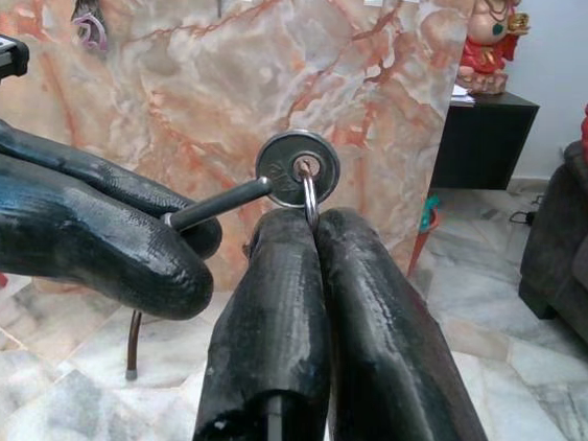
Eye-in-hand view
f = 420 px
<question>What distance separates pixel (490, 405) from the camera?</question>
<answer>Roughly 106.9 centimetres from the viewpoint.</answer>
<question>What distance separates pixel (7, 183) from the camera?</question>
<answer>Roughly 10.2 centimetres from the viewpoint.</answer>
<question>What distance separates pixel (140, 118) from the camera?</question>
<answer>Roughly 81.9 centimetres from the viewpoint.</answer>
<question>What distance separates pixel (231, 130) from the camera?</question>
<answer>Roughly 84.9 centimetres from the viewpoint.</answer>
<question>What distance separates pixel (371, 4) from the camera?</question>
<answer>Roughly 78.0 centimetres from the viewpoint.</answer>
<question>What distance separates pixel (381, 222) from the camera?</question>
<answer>Roughly 98.6 centimetres from the viewpoint.</answer>
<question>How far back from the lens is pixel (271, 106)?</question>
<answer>83.8 centimetres or so.</answer>
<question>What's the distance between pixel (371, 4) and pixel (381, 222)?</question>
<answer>Looks like 45.7 centimetres.</answer>
